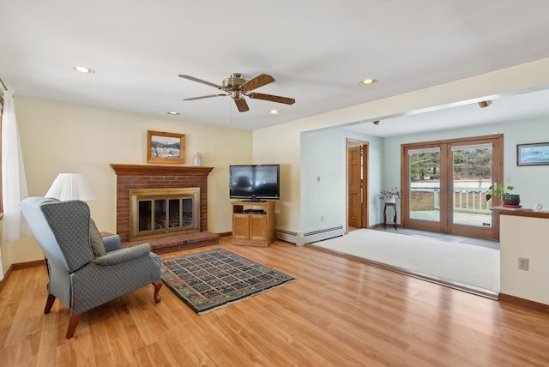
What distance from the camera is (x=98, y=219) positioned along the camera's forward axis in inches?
161

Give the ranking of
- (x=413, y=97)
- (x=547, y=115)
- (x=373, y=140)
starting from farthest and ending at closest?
(x=373, y=140), (x=547, y=115), (x=413, y=97)

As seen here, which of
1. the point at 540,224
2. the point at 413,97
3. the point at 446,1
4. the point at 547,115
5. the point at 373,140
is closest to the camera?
the point at 446,1

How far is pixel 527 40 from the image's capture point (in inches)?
80.3

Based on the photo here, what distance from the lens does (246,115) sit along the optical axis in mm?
4469

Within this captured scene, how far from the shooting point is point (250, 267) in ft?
11.7

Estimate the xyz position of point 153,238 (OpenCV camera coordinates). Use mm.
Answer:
(-2112, 970, 4512)

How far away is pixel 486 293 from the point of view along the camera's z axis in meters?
2.75

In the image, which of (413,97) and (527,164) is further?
(527,164)

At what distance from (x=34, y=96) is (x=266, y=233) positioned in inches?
155

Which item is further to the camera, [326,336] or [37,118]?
[37,118]

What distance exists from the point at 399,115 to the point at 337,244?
100 inches

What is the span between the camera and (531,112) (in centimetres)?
431

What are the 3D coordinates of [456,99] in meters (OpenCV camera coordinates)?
(2.03, -0.94, 2.87)

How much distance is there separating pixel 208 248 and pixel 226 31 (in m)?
3.58

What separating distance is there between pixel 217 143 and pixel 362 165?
3.62 meters

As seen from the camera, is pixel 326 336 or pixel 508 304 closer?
pixel 326 336

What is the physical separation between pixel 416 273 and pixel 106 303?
361cm

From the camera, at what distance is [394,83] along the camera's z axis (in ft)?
9.70

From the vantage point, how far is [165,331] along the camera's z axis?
6.89 ft

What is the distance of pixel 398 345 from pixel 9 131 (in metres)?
4.51

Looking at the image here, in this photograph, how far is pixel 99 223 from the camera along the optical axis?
4.09 m

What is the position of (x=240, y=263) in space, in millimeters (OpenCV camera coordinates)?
(-488, 1155, 3709)
